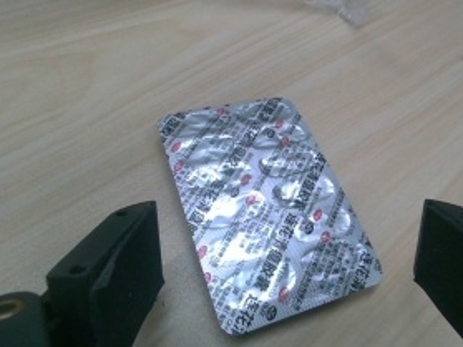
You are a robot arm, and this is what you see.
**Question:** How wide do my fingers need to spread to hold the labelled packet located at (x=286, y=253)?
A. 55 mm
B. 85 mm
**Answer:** A

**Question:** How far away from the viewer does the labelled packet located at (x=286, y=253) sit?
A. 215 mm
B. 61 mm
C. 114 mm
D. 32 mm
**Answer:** C

